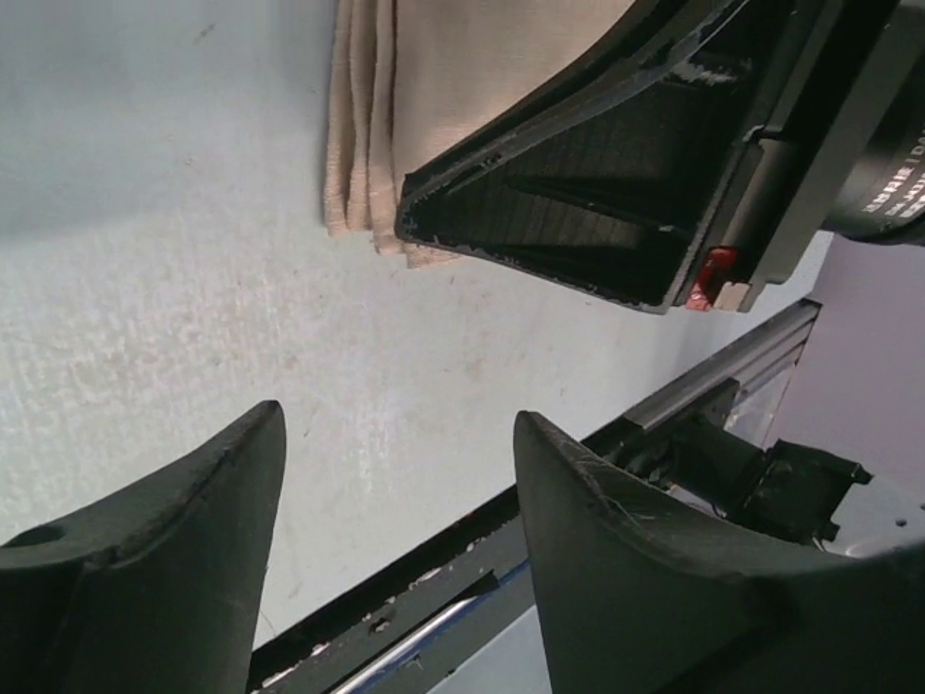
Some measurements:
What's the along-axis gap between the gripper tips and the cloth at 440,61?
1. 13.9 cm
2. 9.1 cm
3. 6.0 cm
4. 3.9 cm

1.

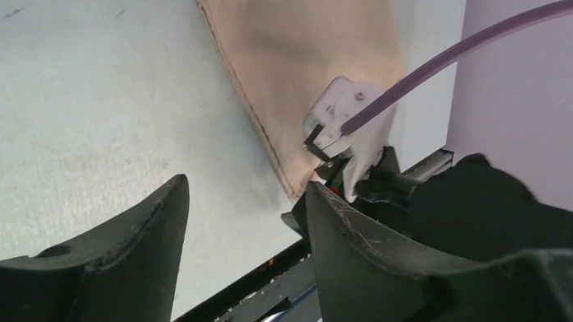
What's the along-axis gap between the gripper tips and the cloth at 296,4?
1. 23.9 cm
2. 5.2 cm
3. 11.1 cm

1.

